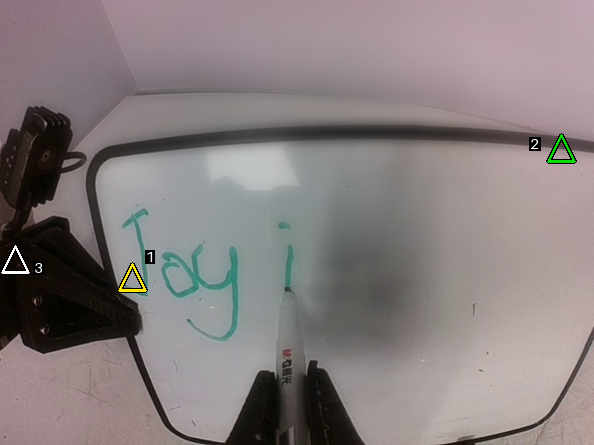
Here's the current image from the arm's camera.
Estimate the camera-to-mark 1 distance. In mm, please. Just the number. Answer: 151
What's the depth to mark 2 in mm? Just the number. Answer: 103
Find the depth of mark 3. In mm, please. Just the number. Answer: 129
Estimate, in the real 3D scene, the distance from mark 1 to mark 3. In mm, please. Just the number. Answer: 71
